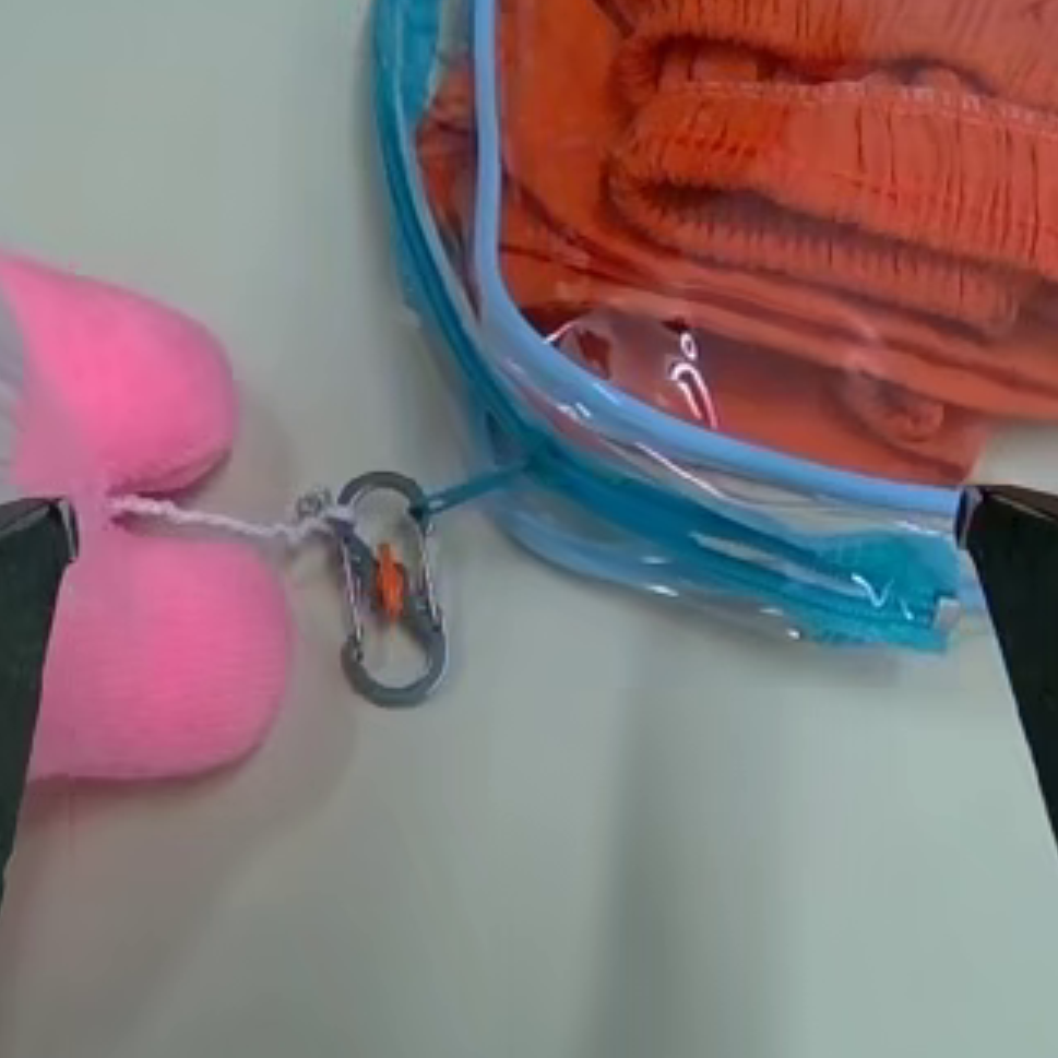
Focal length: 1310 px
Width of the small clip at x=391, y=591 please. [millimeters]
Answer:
I'd estimate 12 mm.
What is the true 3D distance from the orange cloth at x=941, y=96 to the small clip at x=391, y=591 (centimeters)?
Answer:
Roughly 11.5 cm.
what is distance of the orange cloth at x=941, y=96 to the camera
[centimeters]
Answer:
Somewhere near 20.3 cm.
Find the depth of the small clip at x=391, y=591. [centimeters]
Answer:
Its depth is about 18.2 cm.
